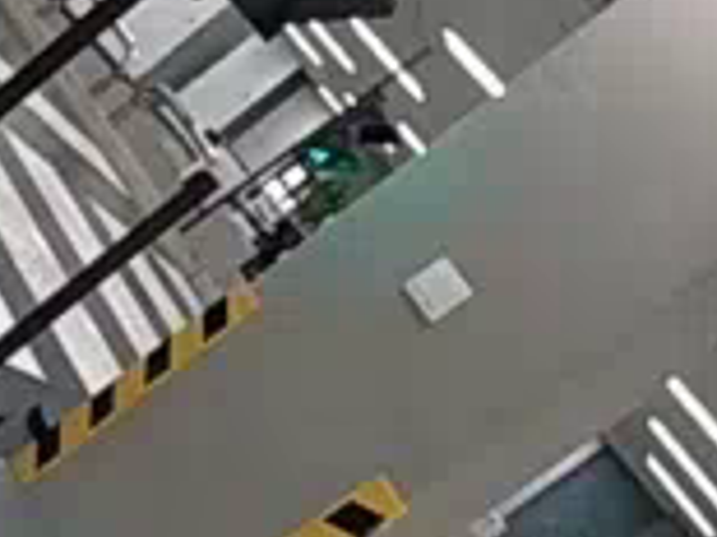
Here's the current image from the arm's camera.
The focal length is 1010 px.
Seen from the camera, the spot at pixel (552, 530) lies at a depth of 422 in.
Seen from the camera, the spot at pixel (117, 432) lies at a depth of 100 in.
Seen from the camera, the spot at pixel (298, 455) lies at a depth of 93 in.
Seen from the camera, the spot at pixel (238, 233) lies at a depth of 353 in.
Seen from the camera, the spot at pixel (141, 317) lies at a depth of 205 in.
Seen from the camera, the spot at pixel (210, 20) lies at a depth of 392 in.
